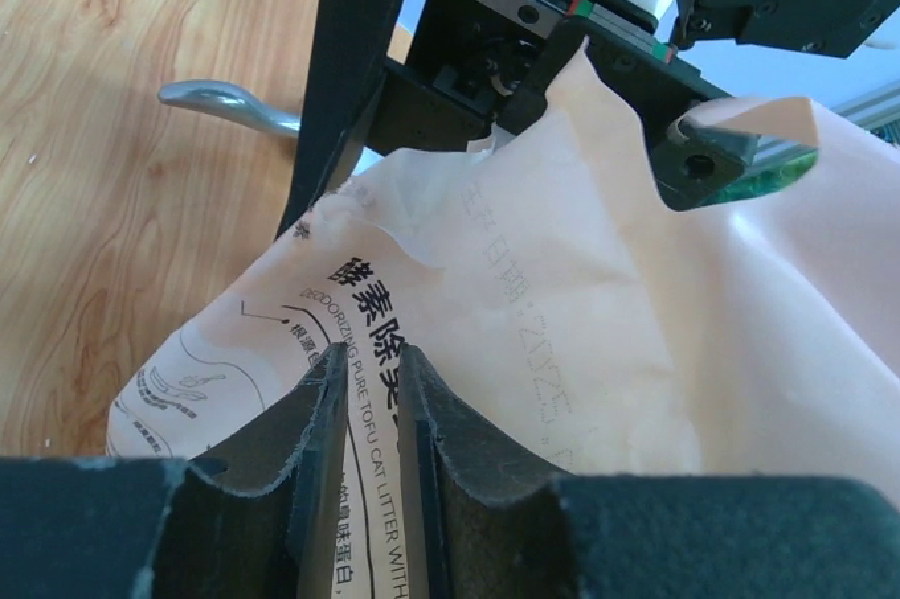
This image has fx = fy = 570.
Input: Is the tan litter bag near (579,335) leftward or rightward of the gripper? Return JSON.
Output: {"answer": "right"}
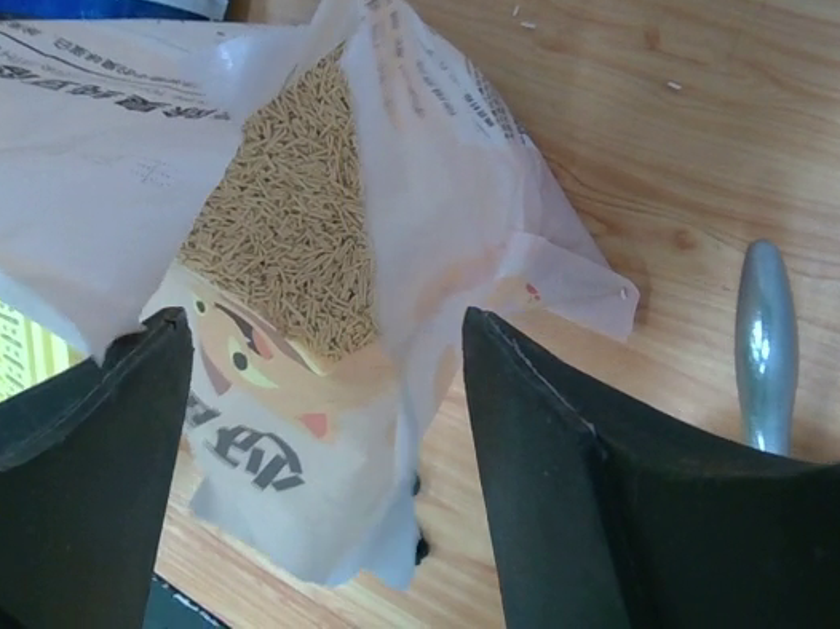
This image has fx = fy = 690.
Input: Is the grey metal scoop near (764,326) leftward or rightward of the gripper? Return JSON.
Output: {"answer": "right"}
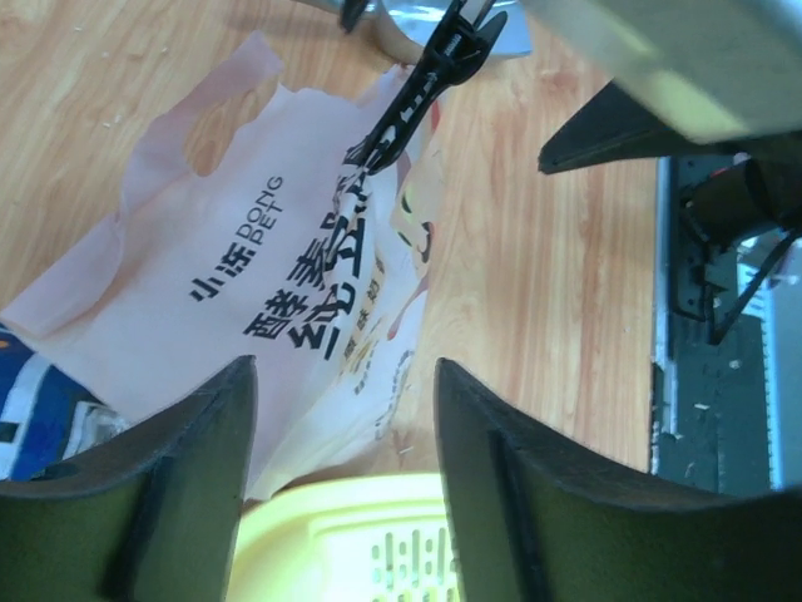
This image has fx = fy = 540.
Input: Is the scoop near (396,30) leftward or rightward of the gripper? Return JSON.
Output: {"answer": "right"}
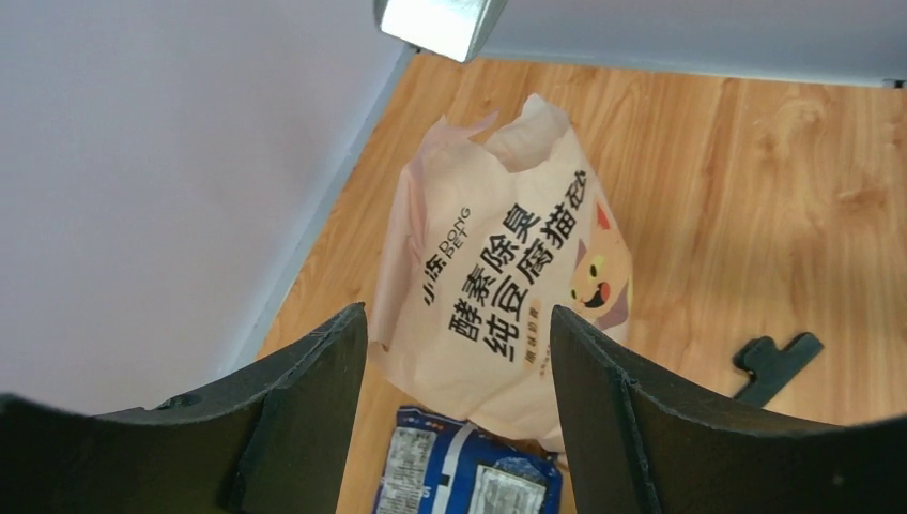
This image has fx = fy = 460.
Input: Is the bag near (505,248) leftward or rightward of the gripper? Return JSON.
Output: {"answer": "right"}
